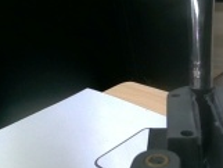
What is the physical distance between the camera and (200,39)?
0.084 meters

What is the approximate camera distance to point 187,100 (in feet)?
0.292

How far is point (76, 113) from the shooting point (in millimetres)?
563

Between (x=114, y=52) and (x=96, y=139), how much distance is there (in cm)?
118.0

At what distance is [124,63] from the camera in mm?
1663

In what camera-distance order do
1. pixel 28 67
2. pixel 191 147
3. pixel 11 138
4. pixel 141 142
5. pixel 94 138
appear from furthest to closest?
pixel 28 67 → pixel 11 138 → pixel 94 138 → pixel 141 142 → pixel 191 147

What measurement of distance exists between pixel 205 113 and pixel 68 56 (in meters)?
1.396

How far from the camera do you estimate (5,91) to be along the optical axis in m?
1.304

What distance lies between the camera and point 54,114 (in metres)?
0.581

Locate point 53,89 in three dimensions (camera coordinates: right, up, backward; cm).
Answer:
(-25.0, -2.6, -143.1)

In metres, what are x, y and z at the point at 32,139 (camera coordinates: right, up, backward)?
(-0.122, -0.089, -0.512)

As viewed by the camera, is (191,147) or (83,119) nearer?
(191,147)

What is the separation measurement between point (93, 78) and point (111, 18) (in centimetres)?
32.3

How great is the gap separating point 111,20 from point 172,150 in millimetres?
1558

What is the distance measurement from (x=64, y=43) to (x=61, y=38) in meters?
0.028

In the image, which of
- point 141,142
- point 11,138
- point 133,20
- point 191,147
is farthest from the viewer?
point 133,20

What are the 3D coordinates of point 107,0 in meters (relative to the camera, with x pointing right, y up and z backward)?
(-0.013, 0.417, -1.563)

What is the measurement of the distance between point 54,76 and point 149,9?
0.534 metres

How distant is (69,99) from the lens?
0.628 m

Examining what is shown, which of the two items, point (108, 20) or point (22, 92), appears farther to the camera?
point (108, 20)

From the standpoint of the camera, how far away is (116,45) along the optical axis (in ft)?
5.354

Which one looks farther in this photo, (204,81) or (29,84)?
(29,84)

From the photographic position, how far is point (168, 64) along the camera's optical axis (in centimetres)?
148.1
